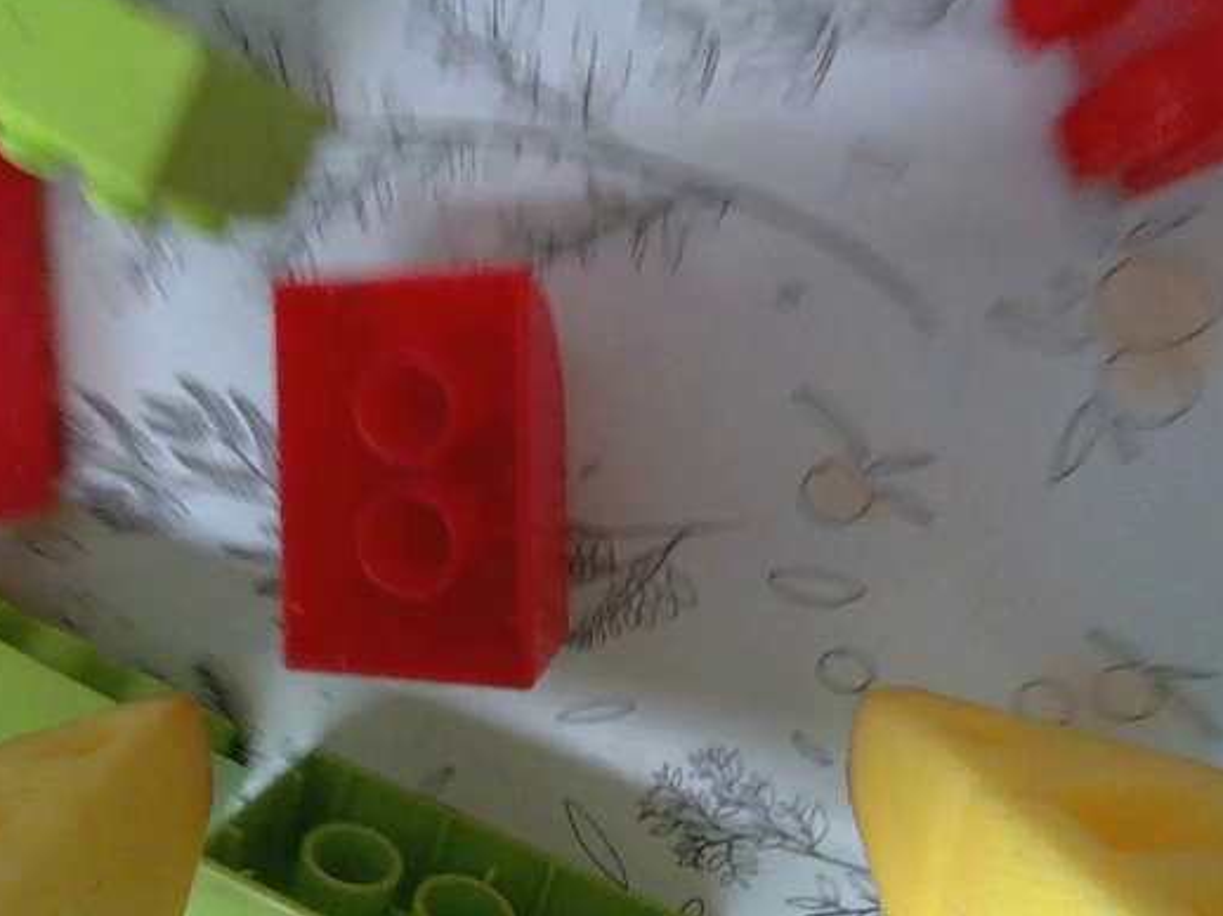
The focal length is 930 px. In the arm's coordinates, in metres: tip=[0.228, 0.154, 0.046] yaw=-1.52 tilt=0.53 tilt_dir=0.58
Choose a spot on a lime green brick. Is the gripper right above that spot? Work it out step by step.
Lime green brick: at (17, 46)
Spot straight below the gripper: (596, 654)
Offset right in the picture ≈ -0.063 m
Offset up in the picture ≈ 0.078 m
Picture right, in the arm's axes = (cos(yaw), sin(yaw)) = (cos(-1.52), sin(-1.52)) = (0.051, -0.999)
Picture up, in the arm's axes = (-sin(yaw), cos(yaw)) = (0.999, 0.051)
Move = offset right * picture right + offset up * picture up = -0.063 * (0.051, -0.999) + 0.078 * (0.999, 0.051) = (0.075, 0.067) m
New position = tip + move = (0.228, 0.154) + (0.075, 0.067) = (0.303, 0.221) m
Length of the move = sqrt(0.075^2 + 0.067^2) = 0.101 m
Lined up (within 0.02 m)? 0.101 >= 0.02, so no
